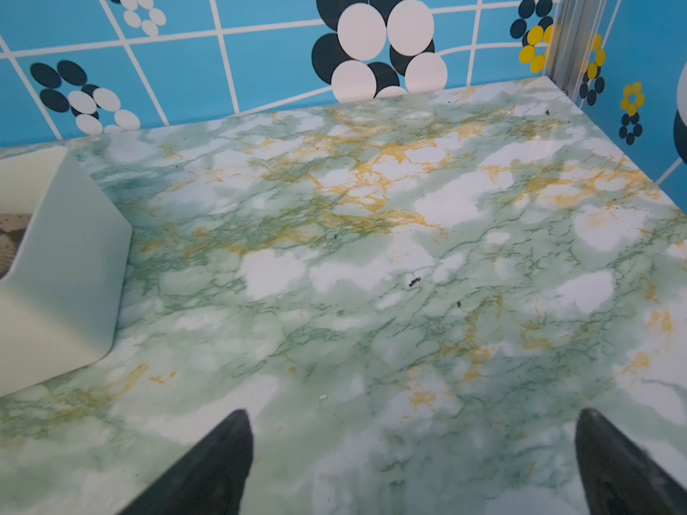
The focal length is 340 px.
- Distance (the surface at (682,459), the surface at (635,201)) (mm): 173
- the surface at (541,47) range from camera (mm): 376
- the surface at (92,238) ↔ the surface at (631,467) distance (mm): 291
